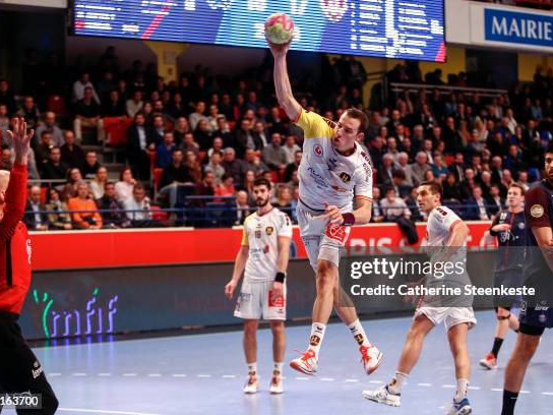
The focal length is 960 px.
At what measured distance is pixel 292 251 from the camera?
1812 centimetres

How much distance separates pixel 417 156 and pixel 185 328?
8.10m

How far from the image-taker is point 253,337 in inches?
425

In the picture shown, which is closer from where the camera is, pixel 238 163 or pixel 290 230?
pixel 290 230

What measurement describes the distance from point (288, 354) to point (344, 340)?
70.4 inches

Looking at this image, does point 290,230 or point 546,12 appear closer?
point 290,230

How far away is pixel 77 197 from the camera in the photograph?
1632 centimetres

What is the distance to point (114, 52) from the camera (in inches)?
890

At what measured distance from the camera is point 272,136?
20.3 metres

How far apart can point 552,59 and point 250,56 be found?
41.3 ft

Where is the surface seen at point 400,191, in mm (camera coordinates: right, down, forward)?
(2714, -346, 20999)

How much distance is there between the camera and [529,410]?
9.20 metres

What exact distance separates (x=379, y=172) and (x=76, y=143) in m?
6.76

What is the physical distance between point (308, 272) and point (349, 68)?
9.07 m

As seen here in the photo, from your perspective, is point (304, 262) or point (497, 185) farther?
point (497, 185)

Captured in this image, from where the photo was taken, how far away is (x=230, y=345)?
1457 centimetres

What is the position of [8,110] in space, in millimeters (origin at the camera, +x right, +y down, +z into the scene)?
(-5010, -1816, 17923)

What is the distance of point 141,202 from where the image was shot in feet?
56.9

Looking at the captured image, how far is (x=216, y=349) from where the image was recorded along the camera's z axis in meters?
14.1

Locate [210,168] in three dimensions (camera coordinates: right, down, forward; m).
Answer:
(-1.27, -0.76, 18.60)

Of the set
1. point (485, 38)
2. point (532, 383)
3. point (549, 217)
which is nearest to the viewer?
point (549, 217)

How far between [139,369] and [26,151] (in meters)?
6.34

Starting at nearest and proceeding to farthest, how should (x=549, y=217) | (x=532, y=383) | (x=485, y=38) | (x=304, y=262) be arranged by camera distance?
(x=549, y=217), (x=532, y=383), (x=304, y=262), (x=485, y=38)
